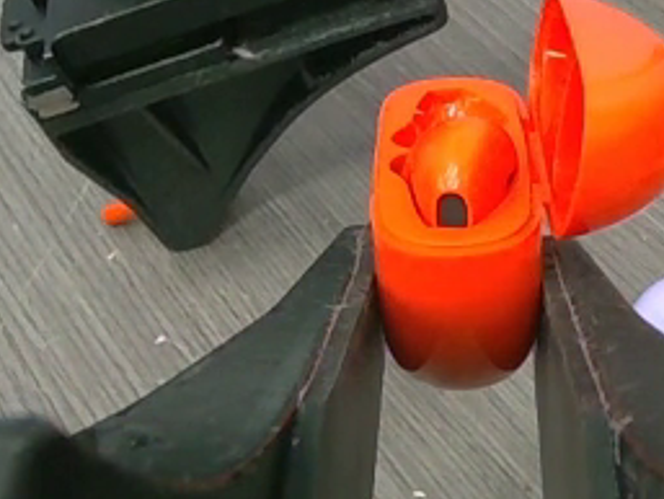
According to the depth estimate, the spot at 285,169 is 13.1 in from the camera.
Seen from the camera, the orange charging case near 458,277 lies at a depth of 4.5 in.
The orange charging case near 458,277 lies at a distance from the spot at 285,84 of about 6.1 in.
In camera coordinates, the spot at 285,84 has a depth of 10.2 in.
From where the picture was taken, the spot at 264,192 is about 12.9 in away.
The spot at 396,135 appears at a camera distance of 5.1 in.
